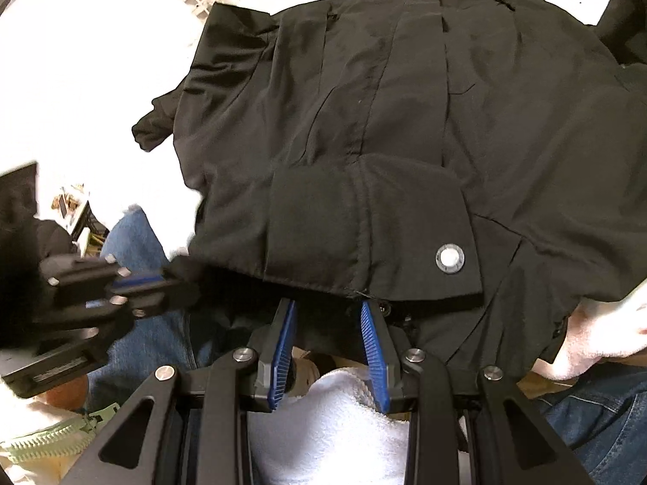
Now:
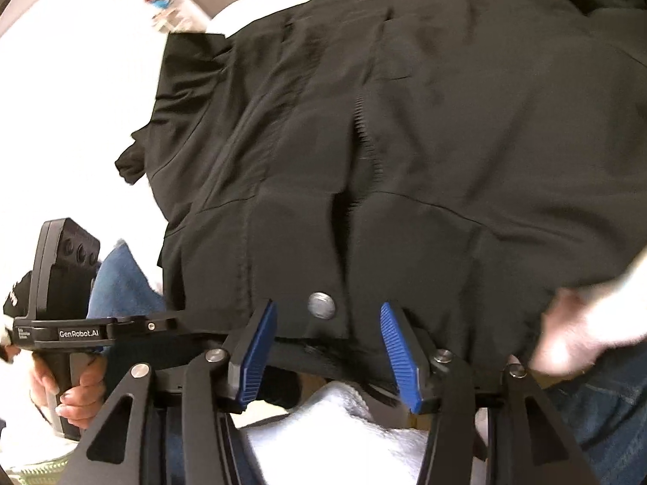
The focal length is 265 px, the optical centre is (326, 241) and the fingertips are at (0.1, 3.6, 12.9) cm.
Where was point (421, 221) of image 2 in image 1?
[476, 231]
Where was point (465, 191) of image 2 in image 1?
[512, 209]
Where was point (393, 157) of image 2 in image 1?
[454, 172]
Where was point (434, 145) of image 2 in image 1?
[488, 165]
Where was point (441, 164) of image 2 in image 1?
[492, 182]
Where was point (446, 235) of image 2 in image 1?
[494, 244]
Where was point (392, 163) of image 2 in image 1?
[454, 177]
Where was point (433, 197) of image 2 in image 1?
[486, 211]
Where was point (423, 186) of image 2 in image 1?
[478, 201]
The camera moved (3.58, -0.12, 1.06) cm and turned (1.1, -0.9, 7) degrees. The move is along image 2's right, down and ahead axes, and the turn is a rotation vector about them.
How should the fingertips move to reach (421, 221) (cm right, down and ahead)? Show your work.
In image 1: (476, 231)
Lens distortion: too large to triangulate
Depth ≈ 13.3 cm
Right of the camera ≈ 5.0 cm
Down from the camera ≈ -1.1 cm
From the fingertips = (right, down, depth) − fingertips = (5.0, -1.1, 13.3) − (0.1, 3.6, 12.9) = (4.9, -4.7, 0.4) cm
Would closing now pinch that exact spot? no
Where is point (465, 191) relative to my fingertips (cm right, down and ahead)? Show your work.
In image 1: (512, 209)
Lens distortion: too large to triangulate
Depth ≈ 12.6 cm
Right of the camera ≈ 7.4 cm
Down from the camera ≈ -2.7 cm
From the fingertips = (right, down, depth) − fingertips = (7.4, -2.7, 12.6) − (0.1, 3.6, 12.9) = (7.3, -6.3, -0.3) cm
Would closing now pinch that exact spot? no
